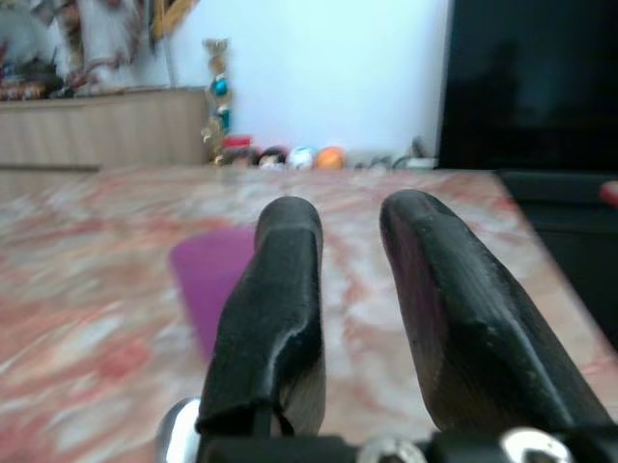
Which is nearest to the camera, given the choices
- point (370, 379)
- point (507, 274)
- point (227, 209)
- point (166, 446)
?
point (507, 274)

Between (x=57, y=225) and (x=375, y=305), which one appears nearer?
(x=375, y=305)

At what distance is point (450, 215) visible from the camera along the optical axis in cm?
8.4

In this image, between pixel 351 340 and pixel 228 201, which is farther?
pixel 228 201

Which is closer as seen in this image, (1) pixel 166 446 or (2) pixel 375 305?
(1) pixel 166 446

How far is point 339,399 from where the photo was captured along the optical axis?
0.807 ft

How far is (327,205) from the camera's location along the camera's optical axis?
2.013ft

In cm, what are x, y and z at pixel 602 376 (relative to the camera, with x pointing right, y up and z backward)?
(19.8, -10.2, -25.7)

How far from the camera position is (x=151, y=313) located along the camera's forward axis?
1.134ft

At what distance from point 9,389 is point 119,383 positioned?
76 mm

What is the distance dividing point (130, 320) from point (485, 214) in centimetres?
47.5

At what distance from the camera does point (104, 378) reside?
0.273m

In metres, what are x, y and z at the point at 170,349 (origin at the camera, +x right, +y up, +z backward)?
(-0.107, -0.097, -0.300)

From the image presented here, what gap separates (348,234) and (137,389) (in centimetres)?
30.5

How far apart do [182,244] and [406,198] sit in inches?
8.48

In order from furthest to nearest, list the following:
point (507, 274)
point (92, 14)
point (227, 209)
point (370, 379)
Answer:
point (92, 14)
point (227, 209)
point (370, 379)
point (507, 274)

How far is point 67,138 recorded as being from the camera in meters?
1.011

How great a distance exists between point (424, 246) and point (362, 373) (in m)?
0.216

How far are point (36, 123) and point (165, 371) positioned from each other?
104.1cm

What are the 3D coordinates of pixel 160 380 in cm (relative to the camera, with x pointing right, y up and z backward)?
(-10.4, -10.9, -27.0)

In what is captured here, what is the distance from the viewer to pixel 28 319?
34.5 centimetres

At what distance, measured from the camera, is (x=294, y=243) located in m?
0.077

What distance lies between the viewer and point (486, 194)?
0.640 meters
